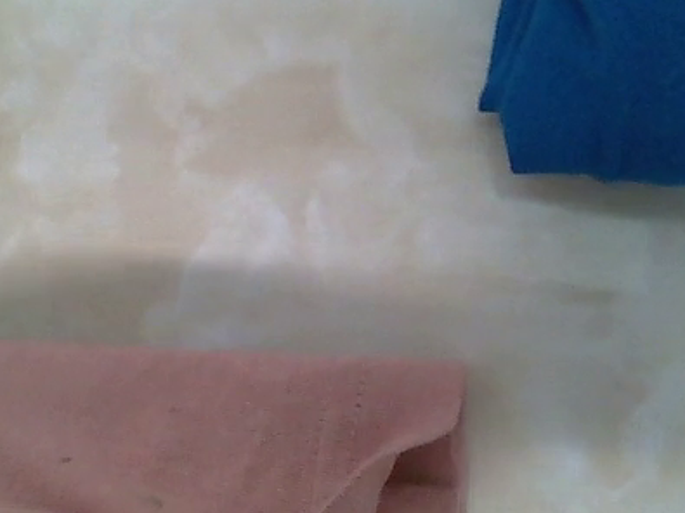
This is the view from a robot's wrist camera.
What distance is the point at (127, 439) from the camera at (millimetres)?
140 millimetres
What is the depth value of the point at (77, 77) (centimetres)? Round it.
16 centimetres
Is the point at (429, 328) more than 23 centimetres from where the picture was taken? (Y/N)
N
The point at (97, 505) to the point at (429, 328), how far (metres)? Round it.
0.08 metres
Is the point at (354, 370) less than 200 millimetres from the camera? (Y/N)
Y
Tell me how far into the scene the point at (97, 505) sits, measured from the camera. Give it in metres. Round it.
0.14 metres
